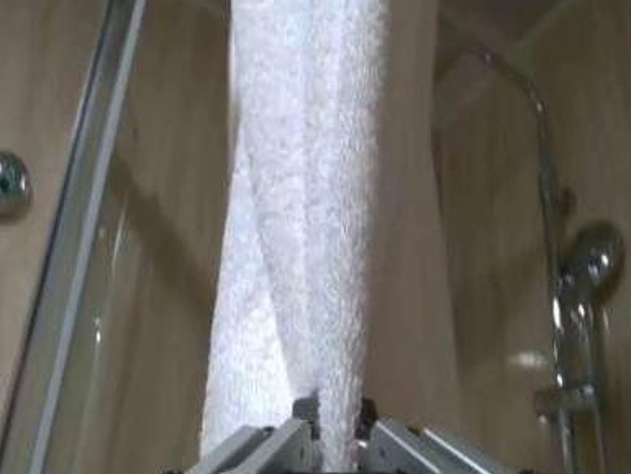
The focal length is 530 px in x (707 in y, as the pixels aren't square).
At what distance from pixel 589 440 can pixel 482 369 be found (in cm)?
28.2

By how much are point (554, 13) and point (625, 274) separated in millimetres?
511

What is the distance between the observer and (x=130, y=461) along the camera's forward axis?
890 millimetres

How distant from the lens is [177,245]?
41.20 inches

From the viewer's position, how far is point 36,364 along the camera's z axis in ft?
1.617

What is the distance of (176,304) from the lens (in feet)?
3.342

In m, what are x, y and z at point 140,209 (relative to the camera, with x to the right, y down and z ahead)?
(-0.341, -0.040, 1.030)

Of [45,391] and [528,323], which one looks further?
[528,323]

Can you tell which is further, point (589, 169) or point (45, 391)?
point (589, 169)

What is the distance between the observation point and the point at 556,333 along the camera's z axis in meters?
1.013

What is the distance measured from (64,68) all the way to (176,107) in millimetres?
222

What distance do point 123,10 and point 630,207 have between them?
2.884ft

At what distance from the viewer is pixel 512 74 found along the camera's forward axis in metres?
1.204

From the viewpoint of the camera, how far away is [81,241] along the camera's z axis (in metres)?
0.533

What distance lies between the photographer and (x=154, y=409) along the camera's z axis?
94.5 cm

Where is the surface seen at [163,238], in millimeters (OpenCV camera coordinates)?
(-298, 3, 1037)

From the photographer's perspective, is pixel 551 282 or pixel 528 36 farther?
pixel 528 36
